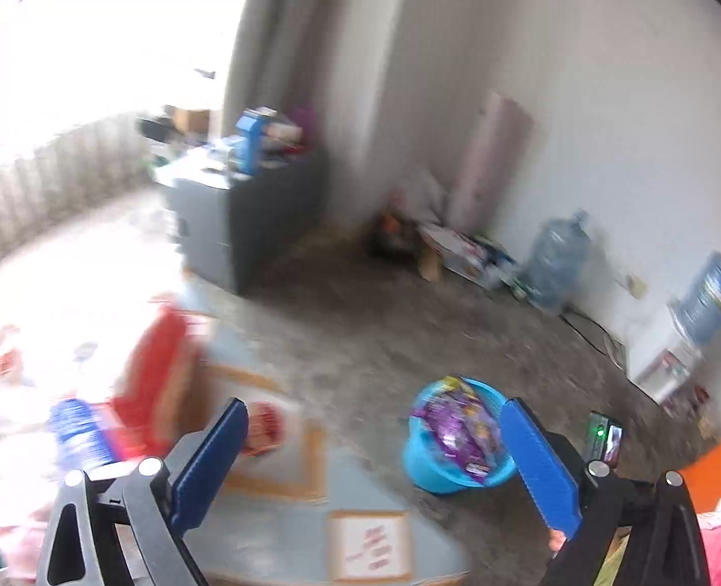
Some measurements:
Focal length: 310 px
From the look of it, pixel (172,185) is 83.3 centimetres from the camera.
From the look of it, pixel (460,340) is 100.1 centimetres from the camera.
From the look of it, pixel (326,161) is 119.1 centimetres from the camera.
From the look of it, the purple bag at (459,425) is 56.5 centimetres from the camera.
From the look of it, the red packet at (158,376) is 20.7 centimetres from the camera.
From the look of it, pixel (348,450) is 67.2 centimetres from the camera.
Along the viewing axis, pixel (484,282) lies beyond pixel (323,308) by 21.1 centimetres.
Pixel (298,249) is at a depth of 123.7 centimetres.
